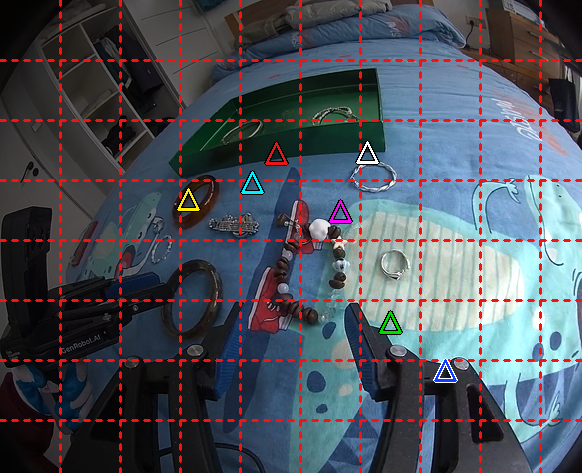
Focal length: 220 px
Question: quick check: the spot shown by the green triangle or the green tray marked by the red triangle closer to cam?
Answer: The spot shown by the green triangle.

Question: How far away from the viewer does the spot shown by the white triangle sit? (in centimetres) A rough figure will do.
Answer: Roughly 20 centimetres.

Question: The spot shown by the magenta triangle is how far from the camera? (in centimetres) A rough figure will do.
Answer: Roughly 17 centimetres.

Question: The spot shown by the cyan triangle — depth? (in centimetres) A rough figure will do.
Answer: Roughly 23 centimetres.

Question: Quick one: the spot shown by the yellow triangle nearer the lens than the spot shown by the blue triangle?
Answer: Nope.

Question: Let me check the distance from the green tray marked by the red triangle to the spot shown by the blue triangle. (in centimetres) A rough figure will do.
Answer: Roughly 24 centimetres.

